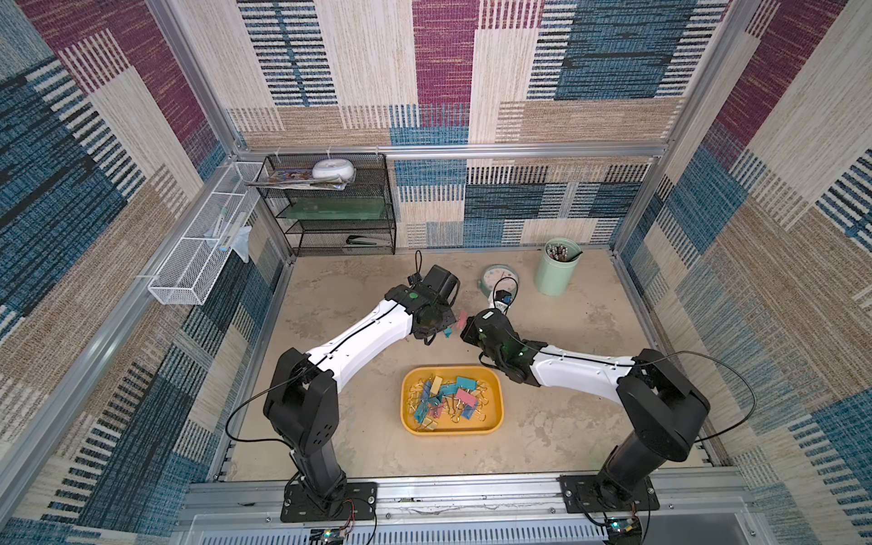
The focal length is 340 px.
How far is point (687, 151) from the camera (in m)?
0.911
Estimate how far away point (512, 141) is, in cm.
96.0
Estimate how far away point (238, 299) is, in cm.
97.2
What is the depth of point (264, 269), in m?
1.119
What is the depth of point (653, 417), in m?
0.456
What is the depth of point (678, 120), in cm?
90.2
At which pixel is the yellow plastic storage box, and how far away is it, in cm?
(436, 401), 83.7 cm
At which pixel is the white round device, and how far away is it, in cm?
(332, 168), 90.9 cm
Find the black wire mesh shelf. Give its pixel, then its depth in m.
(329, 203), 1.091 m
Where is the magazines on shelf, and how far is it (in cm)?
(283, 179), 92.8 cm
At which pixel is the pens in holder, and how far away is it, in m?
(559, 253), 0.977 m
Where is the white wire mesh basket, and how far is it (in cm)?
(187, 276), 71.2 cm
